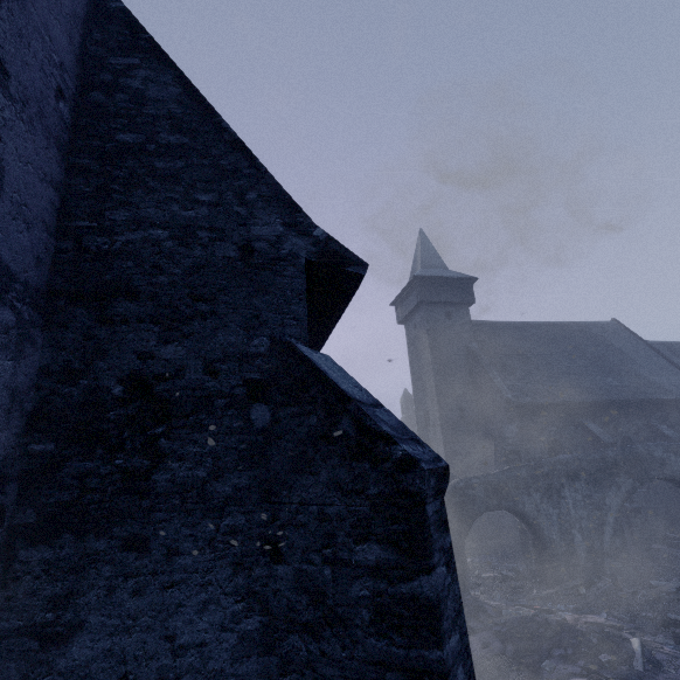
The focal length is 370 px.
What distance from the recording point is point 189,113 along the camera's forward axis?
446 cm

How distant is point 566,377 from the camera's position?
2105 cm

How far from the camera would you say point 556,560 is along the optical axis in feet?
42.8

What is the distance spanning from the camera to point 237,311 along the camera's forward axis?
12.5ft

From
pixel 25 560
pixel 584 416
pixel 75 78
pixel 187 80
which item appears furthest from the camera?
pixel 584 416

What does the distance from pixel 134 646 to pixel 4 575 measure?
3.69ft

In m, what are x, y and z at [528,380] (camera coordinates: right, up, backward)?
(10.33, -2.20, -20.45)

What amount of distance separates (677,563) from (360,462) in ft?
63.0

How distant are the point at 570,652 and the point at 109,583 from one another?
33.9 feet

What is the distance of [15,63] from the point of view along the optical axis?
3110 mm

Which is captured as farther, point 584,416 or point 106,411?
point 584,416

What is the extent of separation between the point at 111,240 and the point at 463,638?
4.70m

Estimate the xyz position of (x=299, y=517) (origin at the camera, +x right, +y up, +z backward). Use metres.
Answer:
(-0.34, -1.49, -3.13)

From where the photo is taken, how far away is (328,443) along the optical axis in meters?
3.12

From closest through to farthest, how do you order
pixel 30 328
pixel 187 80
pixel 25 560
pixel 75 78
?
pixel 25 560 → pixel 30 328 → pixel 75 78 → pixel 187 80

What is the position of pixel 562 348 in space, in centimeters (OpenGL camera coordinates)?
(1404, -55, -2357)

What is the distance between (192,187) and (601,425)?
22.6 metres

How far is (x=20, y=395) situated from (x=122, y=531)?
4.55ft

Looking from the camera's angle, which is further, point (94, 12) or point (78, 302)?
point (94, 12)

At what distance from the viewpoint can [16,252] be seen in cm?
306

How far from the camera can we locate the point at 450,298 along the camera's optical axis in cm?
2305

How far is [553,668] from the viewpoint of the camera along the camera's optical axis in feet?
26.6
